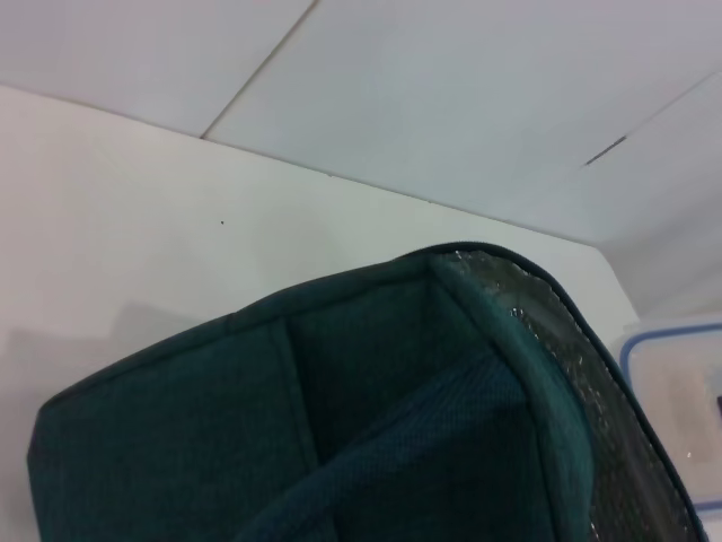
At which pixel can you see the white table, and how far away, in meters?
(147, 237), 0.395 meters

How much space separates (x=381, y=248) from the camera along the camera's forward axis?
0.561m

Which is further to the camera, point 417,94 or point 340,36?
point 417,94

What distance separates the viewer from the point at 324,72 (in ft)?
1.476

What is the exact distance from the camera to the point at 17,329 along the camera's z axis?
31.3cm

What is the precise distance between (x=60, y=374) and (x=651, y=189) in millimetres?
673

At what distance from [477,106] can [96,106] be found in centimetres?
27.8

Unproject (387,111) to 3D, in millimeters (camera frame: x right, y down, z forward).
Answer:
(24, -120, 506)

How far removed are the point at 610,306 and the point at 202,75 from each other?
59.9cm

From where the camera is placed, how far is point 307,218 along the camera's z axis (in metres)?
0.511

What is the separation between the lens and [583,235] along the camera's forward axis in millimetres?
847

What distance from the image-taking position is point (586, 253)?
0.866 meters

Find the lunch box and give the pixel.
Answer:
(666, 394)

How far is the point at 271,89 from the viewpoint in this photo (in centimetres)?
45.0

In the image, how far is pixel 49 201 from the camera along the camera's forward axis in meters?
0.361

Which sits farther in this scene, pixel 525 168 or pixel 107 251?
pixel 525 168

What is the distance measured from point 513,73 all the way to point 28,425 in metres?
0.396

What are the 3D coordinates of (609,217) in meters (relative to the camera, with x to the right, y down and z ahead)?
(0.302, -0.067, 0.817)

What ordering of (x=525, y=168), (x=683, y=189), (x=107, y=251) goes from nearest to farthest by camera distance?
(x=107, y=251), (x=525, y=168), (x=683, y=189)

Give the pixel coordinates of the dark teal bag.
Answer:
[372,429]
